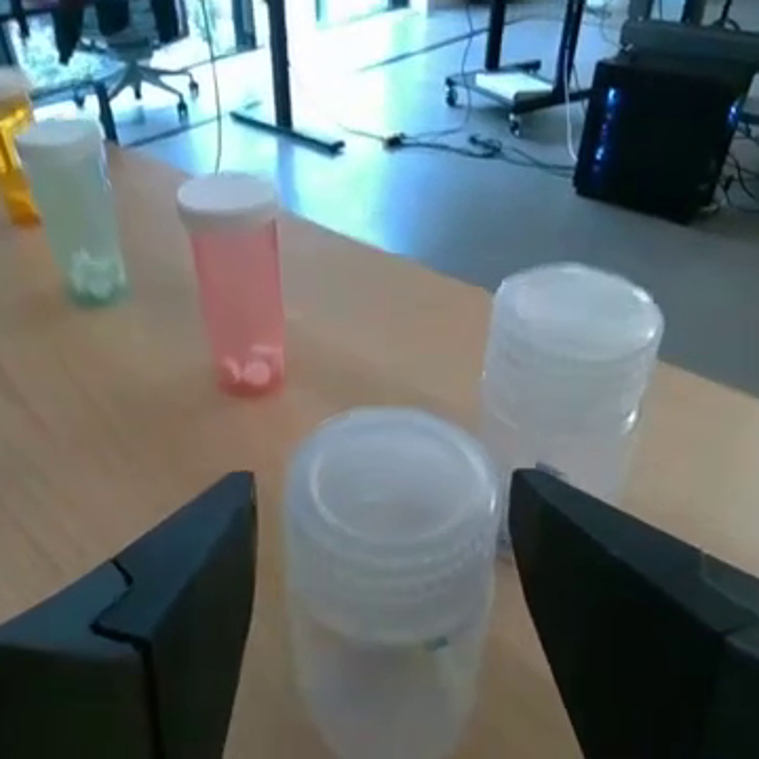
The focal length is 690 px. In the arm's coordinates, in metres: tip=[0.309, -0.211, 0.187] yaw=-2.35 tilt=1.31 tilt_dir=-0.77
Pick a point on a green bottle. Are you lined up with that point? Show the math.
Green bottle: at (70, 211)
Going straight down, the gripper lands at: (392, 673)
Error right in the image ≈ -0.096 m
Error up in the image ≈ 0.138 m
Image right, in the arm's axes = (cos(yaw), sin(yaw)) = (cos(-2.35), sin(-2.35)) = (-0.703, -0.711)
Image up, in the arm's axes = (-sin(yaw), cos(yaw)) = (0.711, -0.703)
Move = error right * image right + error up * image up = -0.096 * (-0.703, -0.711) + 0.138 * (0.711, -0.703) = (0.166, -0.029) m
Goal = tip + move = (0.309, -0.211) + (0.166, -0.029) = (0.475, -0.240) m
Length of the move = sqrt(0.166^2 + (-0.029)^2) = 0.169 m
Lined up (within 0.02 m)? 0.169 >= 0.02, so no
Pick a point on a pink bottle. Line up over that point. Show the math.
Pink bottle: at (232, 285)
Going straight down, the gripper lands at: (392, 673)
Error right in the image ≈ -0.036 m
Error up in the image ≈ 0.088 m
Image right, in the arm's axes = (cos(yaw), sin(yaw)) = (cos(-2.35), sin(-2.35)) = (-0.703, -0.711)
Image up, in the arm's axes = (-sin(yaw), cos(yaw)) = (0.711, -0.703)
Move = error right * image right + error up * image up = -0.036 * (-0.703, -0.711) + 0.088 * (0.711, -0.703) = (0.088, -0.036) m
Goal = tip + move = (0.309, -0.211) + (0.088, -0.036) = (0.397, -0.247) m
Length of the move = sqrt(0.088^2 + (-0.036)^2) = 0.095 m
Lined up to begin with (within 0.02 m)? 0.095 >= 0.02, so no
